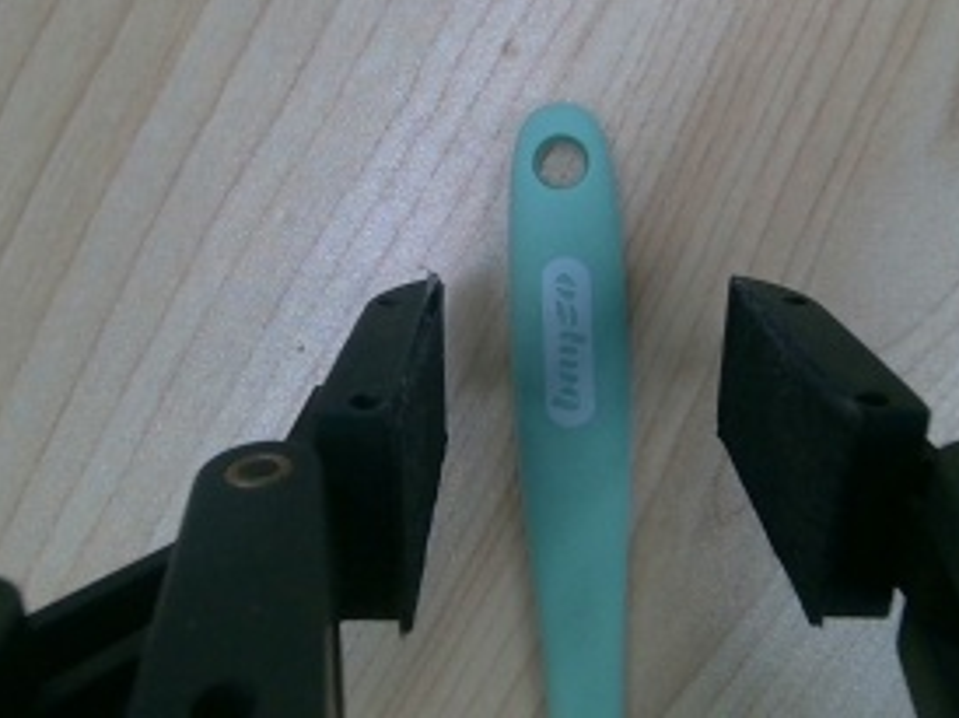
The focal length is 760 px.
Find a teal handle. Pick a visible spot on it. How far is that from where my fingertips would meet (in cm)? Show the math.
Where the fingertips would meet: pixel (572, 348), depth ≈ 11.4 cm
Teal handle: pixel (572, 348), depth ≈ 11.2 cm
Forward = object depth - fingertip depth = 11.2 - 11.4 = -0.2 cm
Right of the fingertips ≈ 0.0 cm
Down from the fingertips ≈ 0.0 cm
Straight-line distance = sqrt(forward^2 + right^2 + down^2) = sqrt((-0.2)^2 + 0.0^2 + 0.0^2) = 0.2 cm
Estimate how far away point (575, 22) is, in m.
0.116
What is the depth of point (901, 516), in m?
0.070
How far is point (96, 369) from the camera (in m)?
0.125
